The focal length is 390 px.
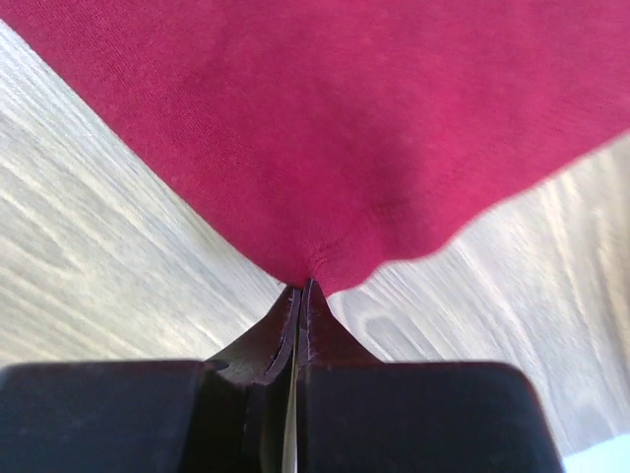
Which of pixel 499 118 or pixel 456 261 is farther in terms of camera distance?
pixel 456 261

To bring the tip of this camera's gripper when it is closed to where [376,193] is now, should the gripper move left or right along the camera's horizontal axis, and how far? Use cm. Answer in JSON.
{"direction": "right", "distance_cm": 2.8}

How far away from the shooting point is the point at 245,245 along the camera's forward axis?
150mm

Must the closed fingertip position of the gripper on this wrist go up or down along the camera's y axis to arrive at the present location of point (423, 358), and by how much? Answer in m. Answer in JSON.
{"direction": "down", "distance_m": 0.044}

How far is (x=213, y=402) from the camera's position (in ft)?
0.12

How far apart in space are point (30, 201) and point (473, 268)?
0.17 meters

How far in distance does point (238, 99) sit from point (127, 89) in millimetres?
33

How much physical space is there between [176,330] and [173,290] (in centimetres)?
2.3

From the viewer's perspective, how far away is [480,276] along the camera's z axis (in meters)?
0.18

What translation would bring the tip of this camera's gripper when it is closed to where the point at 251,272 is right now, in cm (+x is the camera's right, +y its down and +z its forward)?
(-2.1, -0.6, 0.9)

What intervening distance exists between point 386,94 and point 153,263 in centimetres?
10.5

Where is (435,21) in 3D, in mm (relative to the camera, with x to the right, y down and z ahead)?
(35, -65, 114)

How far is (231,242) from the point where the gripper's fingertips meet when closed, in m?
0.03

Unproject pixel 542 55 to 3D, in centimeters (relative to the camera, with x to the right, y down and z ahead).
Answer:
(7.3, -5.9, 12.5)

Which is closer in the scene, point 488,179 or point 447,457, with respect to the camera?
point 447,457

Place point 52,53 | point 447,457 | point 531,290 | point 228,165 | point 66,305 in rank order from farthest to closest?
point 531,290, point 66,305, point 228,165, point 52,53, point 447,457

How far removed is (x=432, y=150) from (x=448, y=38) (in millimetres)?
36

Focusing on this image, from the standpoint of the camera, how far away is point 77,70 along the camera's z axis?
0.360 ft

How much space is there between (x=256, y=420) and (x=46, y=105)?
0.374 feet

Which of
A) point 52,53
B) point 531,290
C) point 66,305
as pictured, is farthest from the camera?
point 531,290

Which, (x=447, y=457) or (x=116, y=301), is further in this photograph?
(x=116, y=301)

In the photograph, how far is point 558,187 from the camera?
0.509 ft

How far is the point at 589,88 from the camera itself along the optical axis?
5.18 inches

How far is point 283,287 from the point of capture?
165 mm

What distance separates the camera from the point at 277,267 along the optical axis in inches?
6.19

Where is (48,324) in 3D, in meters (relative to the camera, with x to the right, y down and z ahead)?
(-0.111, 0.035, 0.159)

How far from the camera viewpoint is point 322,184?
0.471 ft
